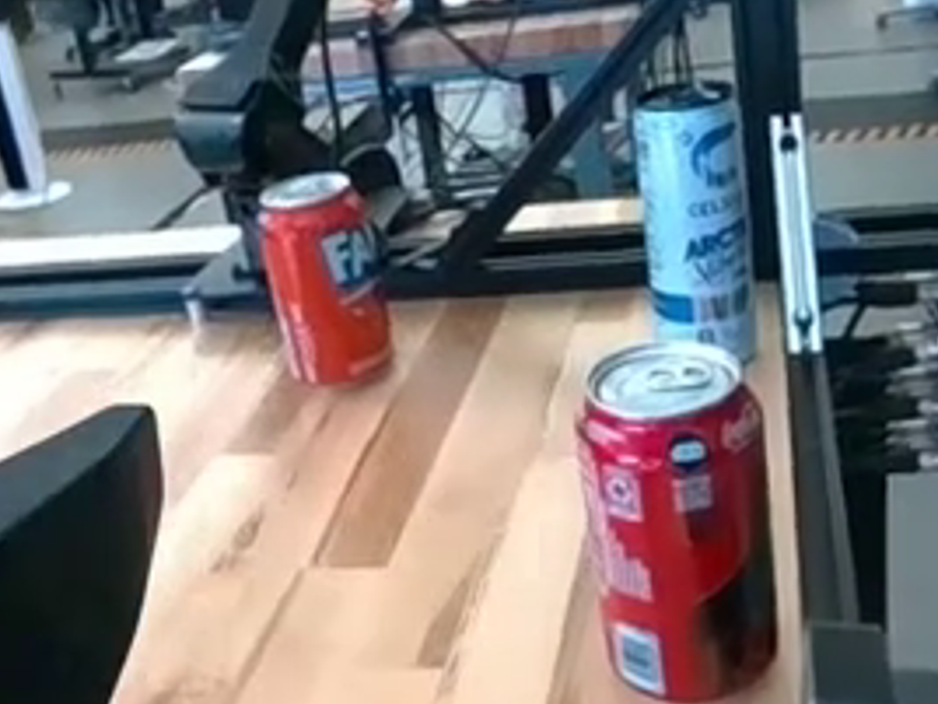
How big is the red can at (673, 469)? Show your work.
Actual size ≈ 13.2 cm
Opposite edges: (661, 343), (697, 702)
Size in the image = √((697 − 661)² + (702 − 343)²) = 361 px
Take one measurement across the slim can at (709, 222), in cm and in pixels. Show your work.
Actual size ≈ 5.5 cm
Opposite edges: (646, 228), (747, 219)
Size in the image = √((747 − 646)² + (228 − 219)²) = 101 px
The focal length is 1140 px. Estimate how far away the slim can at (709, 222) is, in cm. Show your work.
Distance from the camera = focal length × actual size / size in the image = 1140 × 5.5 / 101 = 62.1 cm
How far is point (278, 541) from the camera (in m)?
0.56
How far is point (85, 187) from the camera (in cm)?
448.7
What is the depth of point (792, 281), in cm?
68.0
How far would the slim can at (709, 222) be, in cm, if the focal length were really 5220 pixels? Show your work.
Distance from the camera = focal length × actual size / size in the image = 5220 × 5.5 / 101 = 284.3 cm
